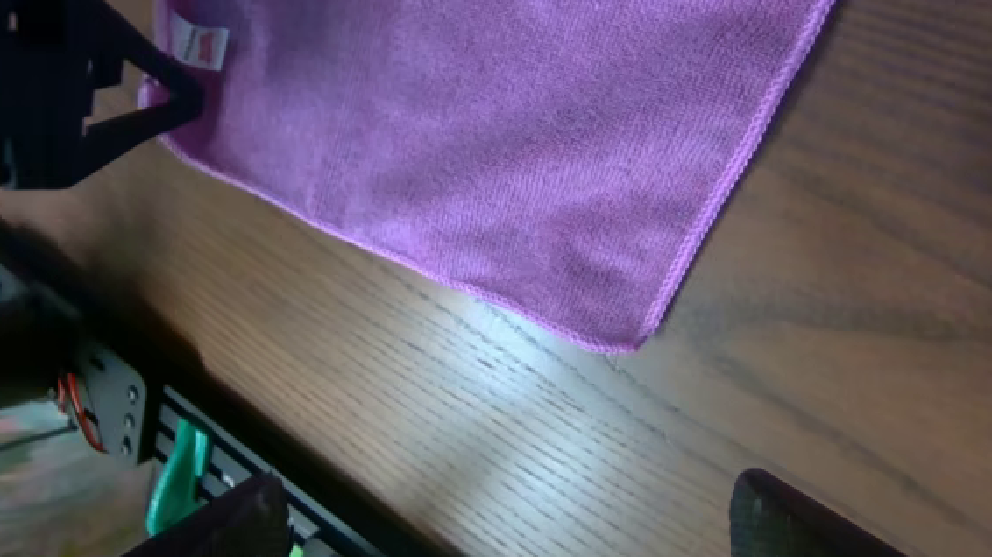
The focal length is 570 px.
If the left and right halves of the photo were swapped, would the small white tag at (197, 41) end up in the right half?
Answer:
yes
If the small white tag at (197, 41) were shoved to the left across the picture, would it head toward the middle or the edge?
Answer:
the edge
